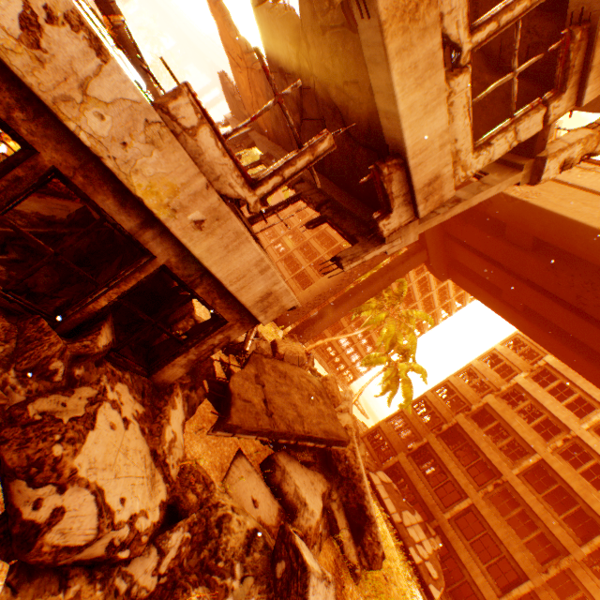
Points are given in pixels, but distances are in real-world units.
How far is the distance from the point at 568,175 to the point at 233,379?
58.5ft

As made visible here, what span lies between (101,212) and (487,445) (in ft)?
96.4

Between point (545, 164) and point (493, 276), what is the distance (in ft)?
59.5

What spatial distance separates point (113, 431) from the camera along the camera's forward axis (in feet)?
10.9

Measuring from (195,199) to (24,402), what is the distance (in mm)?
2623

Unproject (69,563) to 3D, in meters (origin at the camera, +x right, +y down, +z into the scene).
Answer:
(-2.12, 2.44, 2.77)

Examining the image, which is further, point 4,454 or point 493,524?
point 493,524

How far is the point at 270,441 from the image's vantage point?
7.93 m

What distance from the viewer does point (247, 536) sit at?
4.30 meters

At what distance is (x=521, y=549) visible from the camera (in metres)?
19.9

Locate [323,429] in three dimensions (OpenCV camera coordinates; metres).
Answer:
(0.59, 3.19, 7.36)

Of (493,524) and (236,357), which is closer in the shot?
(236,357)

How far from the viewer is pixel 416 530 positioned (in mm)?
20703

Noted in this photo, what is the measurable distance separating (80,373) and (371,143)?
17.0 ft

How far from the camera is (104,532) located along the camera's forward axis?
266 centimetres

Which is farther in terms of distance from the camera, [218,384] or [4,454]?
[218,384]

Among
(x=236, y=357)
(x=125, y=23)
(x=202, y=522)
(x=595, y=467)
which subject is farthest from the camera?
(x=595, y=467)

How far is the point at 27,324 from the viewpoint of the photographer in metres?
3.32

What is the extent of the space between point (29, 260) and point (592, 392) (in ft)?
108

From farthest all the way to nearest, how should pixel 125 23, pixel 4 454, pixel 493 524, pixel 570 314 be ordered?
1. pixel 493 524
2. pixel 570 314
3. pixel 125 23
4. pixel 4 454

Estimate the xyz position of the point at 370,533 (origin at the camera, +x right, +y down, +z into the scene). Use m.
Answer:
(1.92, 6.34, 8.13)

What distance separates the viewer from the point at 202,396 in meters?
6.48

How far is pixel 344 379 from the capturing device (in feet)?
179
